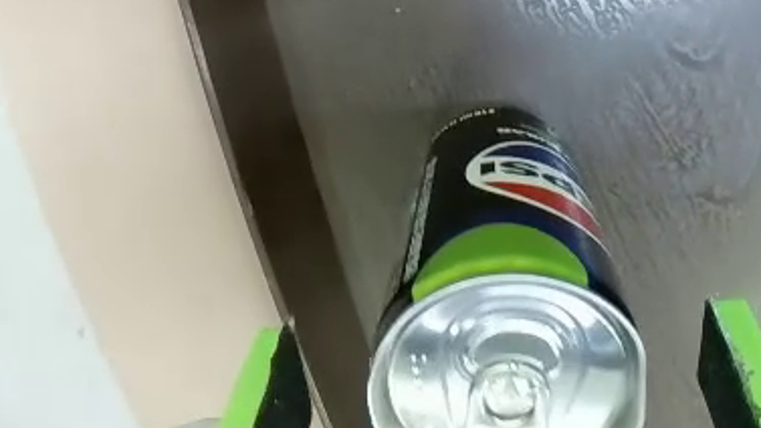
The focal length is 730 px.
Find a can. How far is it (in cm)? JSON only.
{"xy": [509, 362], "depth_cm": 12.4}
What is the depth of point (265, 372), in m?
0.116
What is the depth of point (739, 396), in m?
0.108
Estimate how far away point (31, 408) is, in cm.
26.3
